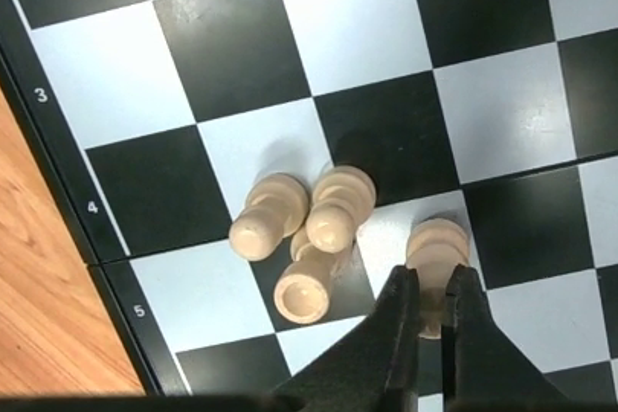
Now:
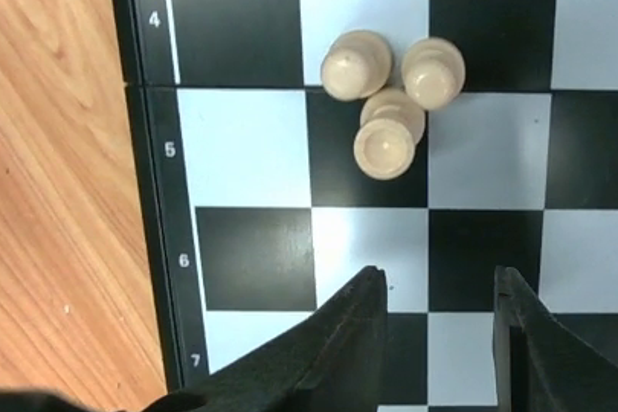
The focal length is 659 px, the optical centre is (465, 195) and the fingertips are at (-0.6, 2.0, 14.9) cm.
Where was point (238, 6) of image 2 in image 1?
[159, 179]
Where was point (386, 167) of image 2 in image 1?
[308, 312]
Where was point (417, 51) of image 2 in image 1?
[321, 188]
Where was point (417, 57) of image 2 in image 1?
[319, 198]
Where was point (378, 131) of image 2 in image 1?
[291, 285]
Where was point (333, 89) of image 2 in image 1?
[243, 255]
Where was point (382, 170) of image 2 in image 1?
[304, 316]
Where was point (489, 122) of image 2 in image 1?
[412, 226]
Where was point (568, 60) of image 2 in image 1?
[468, 156]
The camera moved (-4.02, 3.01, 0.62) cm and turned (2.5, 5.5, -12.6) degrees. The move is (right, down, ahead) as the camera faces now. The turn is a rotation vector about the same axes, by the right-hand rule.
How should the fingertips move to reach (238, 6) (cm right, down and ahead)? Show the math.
Same point in image 1: (159, 179)
Lens distortion: small
Without the rotation = (159, 179) rotated by (-2.5, -5.5, 12.6) degrees = (88, 131)
Disparity in x = 88 - 238 = -150 px
Pixels from centre = 88 - 465 = -377 px
Depth = (focal length * move right - pixels from centre * move ahead) / disparity = (659 * (-4.02) - (-377) * 0.62) / (-150) = (-2649.18 - (-233.74)) / (-150) = -2415.44 / (-150) = 16.1 cm
Right of the camera = (x - centre x) * depth / focal length = (238 - 465) * 16.1 / 659 = -5.5 cm
Down from the camera = (y - centre y) * depth / focal length = (6 - 195) * 16.1 / 659 = -4.6 cm
Offset = (right, down, depth) - fingertips = (-5.5, -4.6, 16.1) - (-0.6, 2.0, 14.9) = (-4.9, -6.6, 1.2) cm
If I closed now, would that point be between the fingertips? no
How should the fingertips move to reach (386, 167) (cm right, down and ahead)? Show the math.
Same point in image 1: (308, 312)
Lens distortion: small
Without the rotation = (308, 312) rotated by (-2.5, -5.5, 12.6) degrees = (212, 300)
Disparity in x = 212 - 386 = -174 px
Pixels from centre = 212 - 465 = -253 px
Depth = (focal length * move right - pixels from centre * move ahead) / disparity = (659 * (-4.02) - (-253) * 0.62) / (-174) = (-2649.18 - (-156.86)) / (-174) = -2492.32 / (-174) = 14.3 cm
Right of the camera = (x - centre x) * depth / focal length = (386 - 465) * 14.3 / 659 = -1.7 cm
Down from the camera = (y - centre y) * depth / focal length = (167 - 195) * 14.3 / 659 = -0.6 cm
Offset = (right, down, depth) - fingertips = (-1.7, -0.6, 14.3) - (-0.6, 2.0, 14.9) = (-1.1, -2.6, -0.6) cm
If I closed now, would that point be between the fingertips? no
